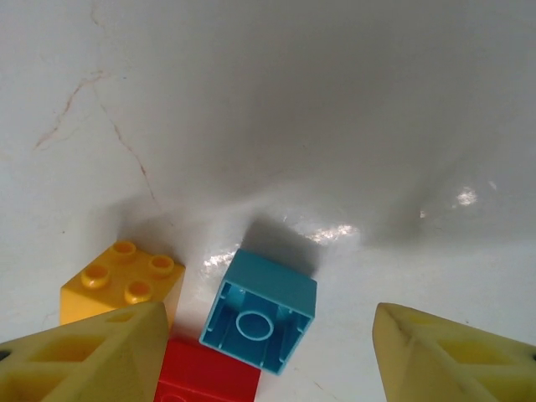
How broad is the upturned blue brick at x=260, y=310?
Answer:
31 mm
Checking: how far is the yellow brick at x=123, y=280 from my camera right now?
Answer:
116 mm
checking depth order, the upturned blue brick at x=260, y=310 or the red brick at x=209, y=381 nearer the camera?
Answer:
the upturned blue brick
